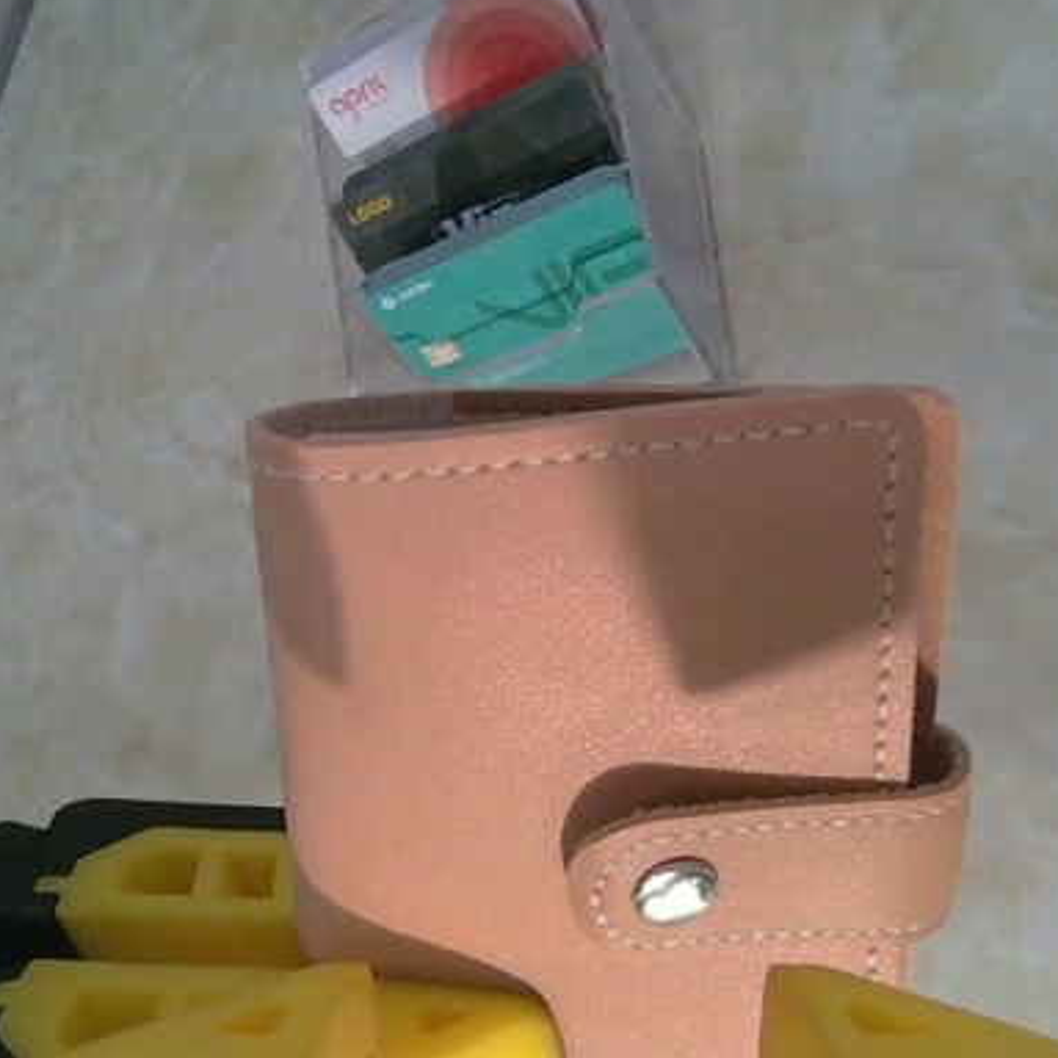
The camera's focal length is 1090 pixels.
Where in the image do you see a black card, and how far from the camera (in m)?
(479, 178), 0.310 m
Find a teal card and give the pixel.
(520, 308)
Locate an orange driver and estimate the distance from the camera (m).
I can't spot any orange driver.
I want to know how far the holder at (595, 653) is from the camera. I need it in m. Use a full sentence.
Looking through the camera, the holder at (595, 653) is about 0.111 m away.
